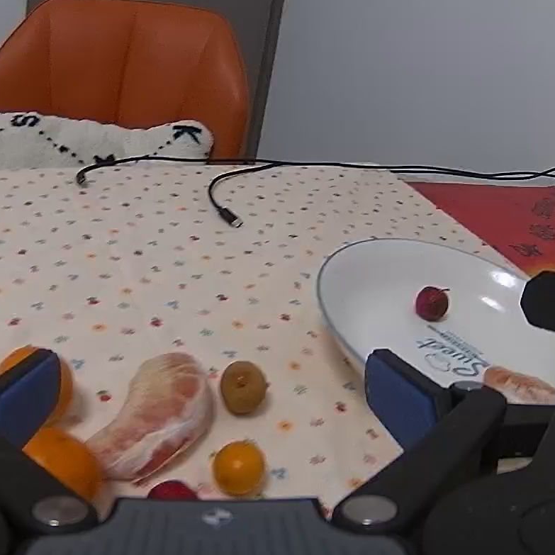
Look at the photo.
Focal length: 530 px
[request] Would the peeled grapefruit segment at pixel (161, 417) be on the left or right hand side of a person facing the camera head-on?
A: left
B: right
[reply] B
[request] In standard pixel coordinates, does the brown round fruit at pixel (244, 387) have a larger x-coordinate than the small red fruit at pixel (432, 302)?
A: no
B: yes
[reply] A
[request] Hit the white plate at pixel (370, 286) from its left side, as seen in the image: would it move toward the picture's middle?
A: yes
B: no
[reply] B
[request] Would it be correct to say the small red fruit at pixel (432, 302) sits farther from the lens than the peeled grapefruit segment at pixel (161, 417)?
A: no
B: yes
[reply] B
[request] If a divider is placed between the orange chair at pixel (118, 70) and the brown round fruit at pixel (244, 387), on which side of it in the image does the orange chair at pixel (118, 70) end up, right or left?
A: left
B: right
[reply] A
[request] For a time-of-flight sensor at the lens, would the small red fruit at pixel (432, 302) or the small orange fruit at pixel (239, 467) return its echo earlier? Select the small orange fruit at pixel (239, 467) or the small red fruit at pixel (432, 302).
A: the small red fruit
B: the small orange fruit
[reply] B
